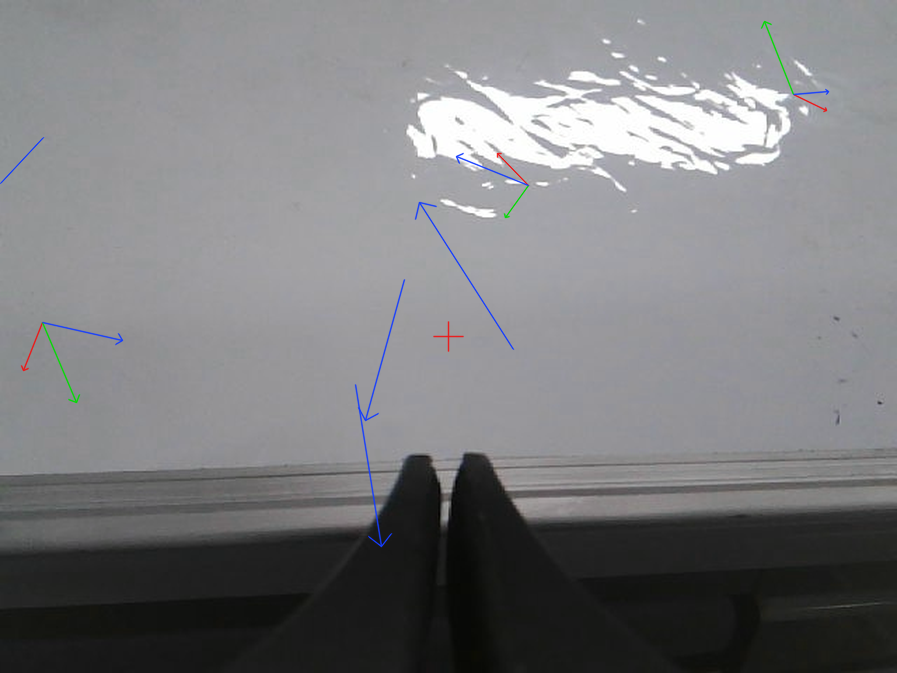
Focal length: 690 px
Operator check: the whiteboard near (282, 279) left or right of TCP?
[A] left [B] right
A
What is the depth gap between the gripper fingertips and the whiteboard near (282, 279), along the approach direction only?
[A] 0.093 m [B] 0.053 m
A
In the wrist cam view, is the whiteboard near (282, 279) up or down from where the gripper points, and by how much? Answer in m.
0.010 m up
